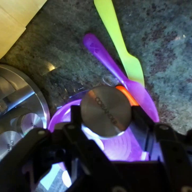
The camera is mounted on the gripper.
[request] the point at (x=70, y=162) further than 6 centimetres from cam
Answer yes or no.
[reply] Yes.
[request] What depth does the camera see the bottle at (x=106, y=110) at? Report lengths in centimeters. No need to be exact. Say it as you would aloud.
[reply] Sixteen centimetres.
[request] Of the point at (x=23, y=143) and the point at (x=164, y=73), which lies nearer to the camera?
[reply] The point at (x=23, y=143).
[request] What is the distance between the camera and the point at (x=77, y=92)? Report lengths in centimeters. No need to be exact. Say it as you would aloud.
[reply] Thirty-three centimetres.
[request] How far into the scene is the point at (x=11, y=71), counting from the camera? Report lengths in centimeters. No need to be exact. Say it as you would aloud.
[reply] Thirty-two centimetres.
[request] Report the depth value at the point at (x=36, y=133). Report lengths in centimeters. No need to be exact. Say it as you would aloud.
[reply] Eleven centimetres.
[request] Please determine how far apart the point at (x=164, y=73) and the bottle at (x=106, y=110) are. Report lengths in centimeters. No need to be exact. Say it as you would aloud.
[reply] Seventeen centimetres.
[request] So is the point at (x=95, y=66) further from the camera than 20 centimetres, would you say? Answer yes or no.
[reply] Yes.
